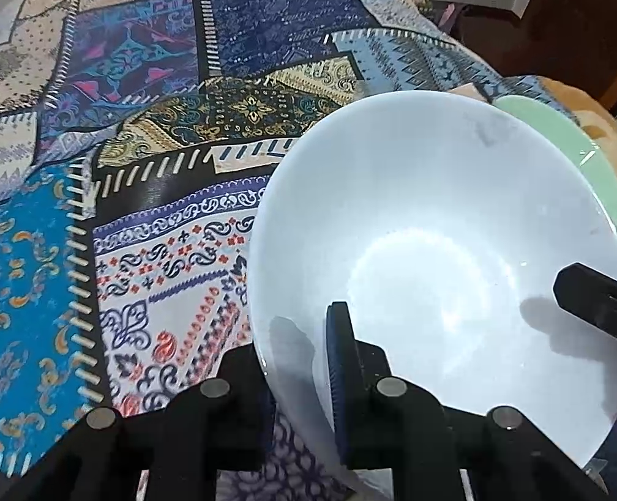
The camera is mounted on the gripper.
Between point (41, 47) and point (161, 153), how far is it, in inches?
15.4 inches

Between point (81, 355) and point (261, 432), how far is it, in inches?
6.0 inches

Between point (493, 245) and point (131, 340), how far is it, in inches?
7.3 inches

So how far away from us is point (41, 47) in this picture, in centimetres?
37.5 centimetres

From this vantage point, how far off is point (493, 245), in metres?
0.153 metres

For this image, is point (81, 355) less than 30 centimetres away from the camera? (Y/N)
Y

